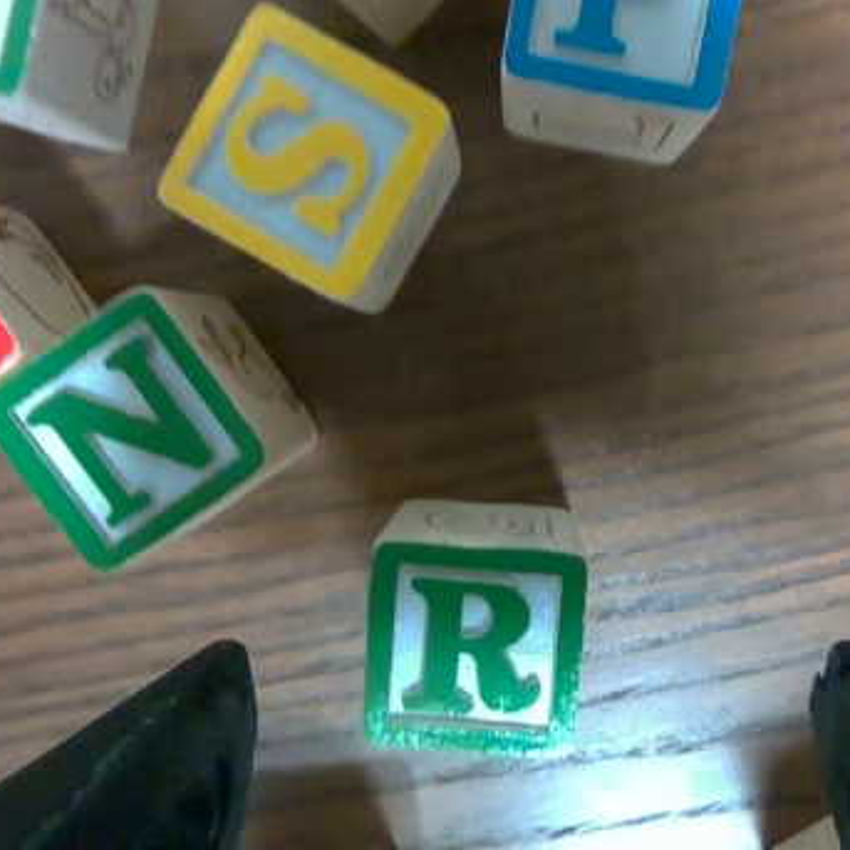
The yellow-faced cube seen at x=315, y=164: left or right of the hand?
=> Left
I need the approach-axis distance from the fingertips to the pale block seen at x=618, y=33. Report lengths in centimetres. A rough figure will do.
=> About 5 cm
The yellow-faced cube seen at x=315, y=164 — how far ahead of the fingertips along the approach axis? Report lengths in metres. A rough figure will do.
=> About 0.04 m
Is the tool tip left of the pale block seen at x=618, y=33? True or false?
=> True
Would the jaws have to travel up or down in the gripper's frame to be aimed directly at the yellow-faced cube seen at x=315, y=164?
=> Up
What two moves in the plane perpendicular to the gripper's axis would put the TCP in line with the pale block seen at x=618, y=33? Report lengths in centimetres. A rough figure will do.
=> Right 1 cm and up 7 cm
